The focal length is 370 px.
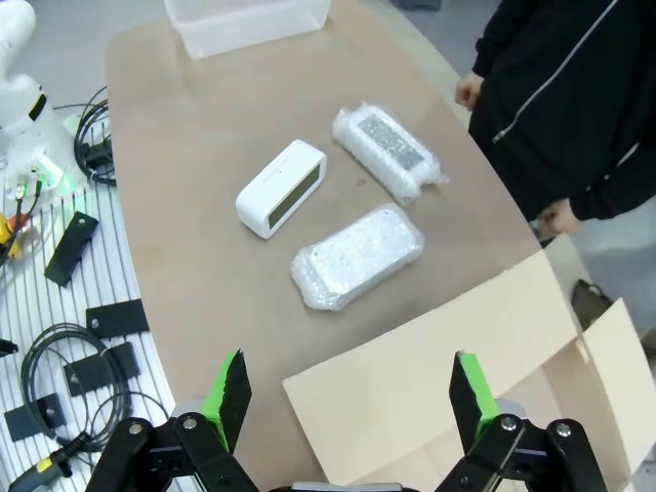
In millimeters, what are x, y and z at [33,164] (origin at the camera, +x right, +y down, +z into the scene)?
(-606, -187, 578)

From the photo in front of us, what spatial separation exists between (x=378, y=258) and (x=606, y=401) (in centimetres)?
36.9

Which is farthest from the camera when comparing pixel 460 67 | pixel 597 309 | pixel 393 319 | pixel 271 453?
pixel 460 67

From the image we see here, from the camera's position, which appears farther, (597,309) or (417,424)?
(597,309)

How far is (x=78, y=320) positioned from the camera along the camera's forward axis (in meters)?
0.57

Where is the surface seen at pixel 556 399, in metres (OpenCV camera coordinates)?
(0.344, 0.217, 0.458)

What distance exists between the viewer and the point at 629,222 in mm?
1659

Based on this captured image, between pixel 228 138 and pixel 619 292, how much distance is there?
1.94m

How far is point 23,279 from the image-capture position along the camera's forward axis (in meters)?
0.58

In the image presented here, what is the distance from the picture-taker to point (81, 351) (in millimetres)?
549

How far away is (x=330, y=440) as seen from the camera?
1.042ft

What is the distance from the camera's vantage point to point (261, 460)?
0.40 m

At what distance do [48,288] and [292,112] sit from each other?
0.58 metres

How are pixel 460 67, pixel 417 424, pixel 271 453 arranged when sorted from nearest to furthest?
1. pixel 417 424
2. pixel 271 453
3. pixel 460 67

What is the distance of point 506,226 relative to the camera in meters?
0.56

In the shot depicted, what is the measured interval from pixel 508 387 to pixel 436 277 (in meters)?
0.20

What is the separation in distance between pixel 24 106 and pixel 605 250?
2.31m

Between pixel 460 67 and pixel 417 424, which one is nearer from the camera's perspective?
pixel 417 424

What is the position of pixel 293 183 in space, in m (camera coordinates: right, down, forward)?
(-0.043, -0.091, 0.467)

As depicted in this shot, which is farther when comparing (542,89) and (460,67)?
(460,67)

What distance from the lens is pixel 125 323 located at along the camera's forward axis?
1.875 ft

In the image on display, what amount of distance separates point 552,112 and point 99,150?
2.917 ft

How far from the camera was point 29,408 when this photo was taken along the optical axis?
478mm
